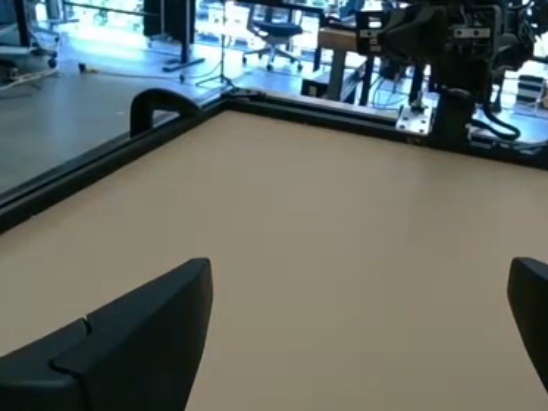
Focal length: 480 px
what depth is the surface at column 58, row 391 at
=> 57 mm
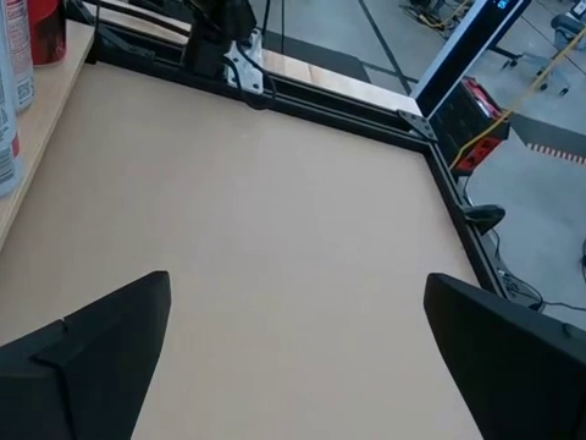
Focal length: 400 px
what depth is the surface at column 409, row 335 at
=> 399 mm
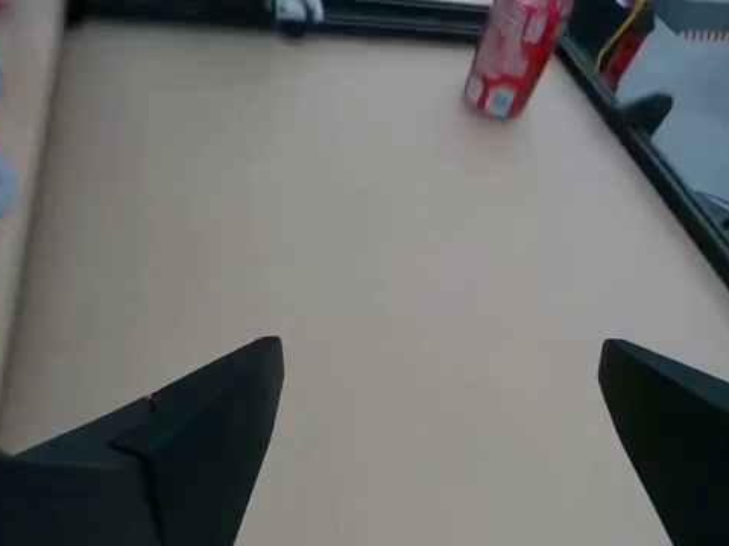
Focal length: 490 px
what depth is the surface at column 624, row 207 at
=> 423 mm
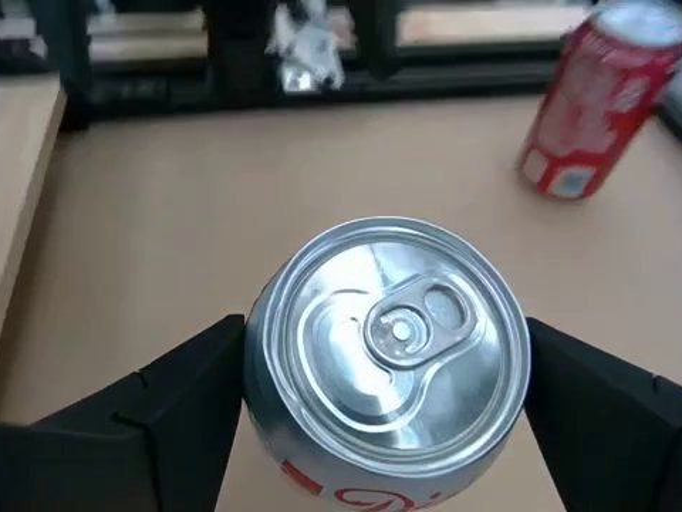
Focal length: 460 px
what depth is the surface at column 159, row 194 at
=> 338 mm
